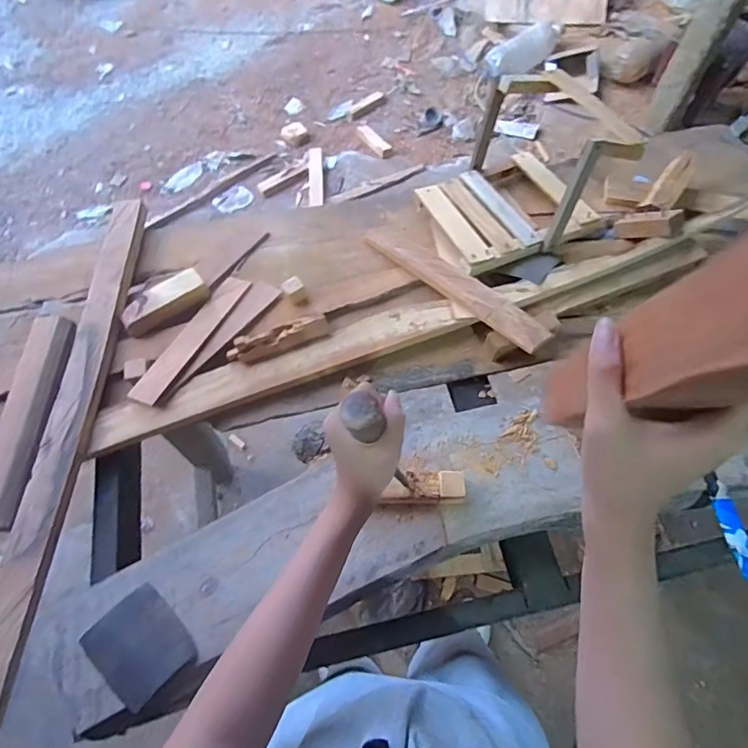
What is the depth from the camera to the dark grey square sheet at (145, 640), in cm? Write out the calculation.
Edges: (103, 679), (178, 616)
Physical span parallel to the image plane ≈ 10.3 cm
Span in pixels = √((178 − 103)² + (679 − 616)²) = 98 px
Focal length ≈ 490 px
Depth = focal length × physical span / span in pixels = 490 × 10.3 / 98 = 51.5 cm
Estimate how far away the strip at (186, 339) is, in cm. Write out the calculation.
Edges: (240, 280), (138, 403)
Physical span parallel to the image plane ≈ 24.7 cm
Span in pixels = √((240 − 138)² + (403 − 280)²) = 160 px
Depth = focal length × physical span / span in pixels = 490 × 24.7 / 160 = 75.6 cm
